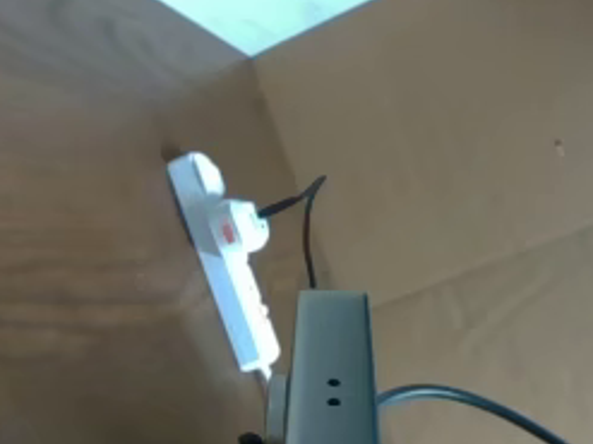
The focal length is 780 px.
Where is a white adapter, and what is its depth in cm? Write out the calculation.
Position in the image: (229, 231)
Endpoints: (199, 154), (276, 356)
Size in the image = sqrt((276 - 199)^2 + (356 - 154)^2) = 216 px
Actual size: about 20.6 cm
Distance = focal length * actual size / size in the image = 780 * 20.6 / 216 = 74.4 cm
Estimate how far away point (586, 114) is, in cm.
104.1
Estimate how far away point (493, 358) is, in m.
1.062
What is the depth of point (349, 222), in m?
1.120
